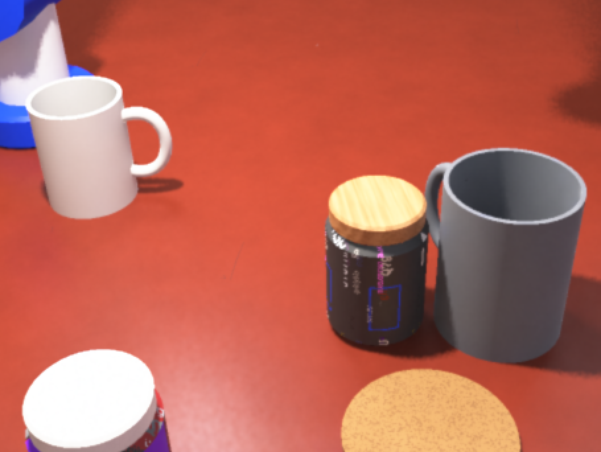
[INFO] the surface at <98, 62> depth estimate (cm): 95.1
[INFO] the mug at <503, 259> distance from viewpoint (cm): 49.6
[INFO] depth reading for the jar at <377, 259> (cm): 51.1
